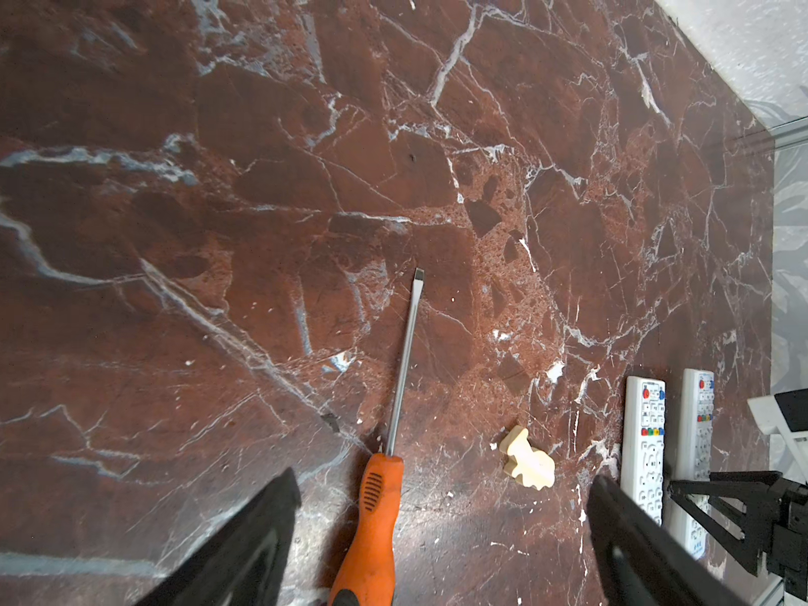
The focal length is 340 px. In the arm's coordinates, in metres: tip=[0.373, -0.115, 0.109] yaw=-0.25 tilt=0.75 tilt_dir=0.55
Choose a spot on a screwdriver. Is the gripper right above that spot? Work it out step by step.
Screwdriver: at (363, 586)
Going straight down, the gripper lands at: (331, 415)
Gap right in the picture ~ 0.010 m
Gap up in the picture ~ -0.072 m
Picture right, in the arm's axes = (cos(yaw), sin(yaw)) = (cos(-0.25), sin(-0.25)) = (0.969, -0.247)
Picture up, in the arm's axes = (-sin(yaw), cos(yaw)) = (0.247, 0.969)
Move = gap right * picture right + gap up * picture up = 0.010 * (0.969, -0.247) + (-0.072) * (0.247, 0.969) = (-0.008, -0.072) m
New position = tip + move = (0.373, -0.115) + (-0.008, -0.072) = (0.365, -0.187) m
Distance to move = sqrt((-0.008)**2 + (-0.072)**2) = 0.072 m
Lined up (within 0.02 m)? 0.072 >= 0.02, so no
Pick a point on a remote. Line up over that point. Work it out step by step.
Remote: at (642, 451)
Going straight down, the gripper lands at: (331, 415)
Gap right in the picture ~ 0.273 m
Gap up in the picture ~ -0.064 m
Picture right, in the arm's axes = (cos(yaw), sin(yaw)) = (cos(-0.25), sin(-0.25)) = (0.969, -0.247)
Picture up, in the arm's axes = (-sin(yaw), cos(yaw)) = (0.247, 0.969)
Move = gap right * picture right + gap up * picture up = 0.273 * (0.969, -0.247) + (-0.064) * (0.247, 0.969) = (0.249, -0.129) m
New position = tip + move = (0.373, -0.115) + (0.249, -0.129) = (0.622, -0.244) m
Distance to move = sqrt(0.249**2 + (-0.129)**2) = 0.280 m
Lined up before the move (within 0.02 m)? 0.280 >= 0.02, so no
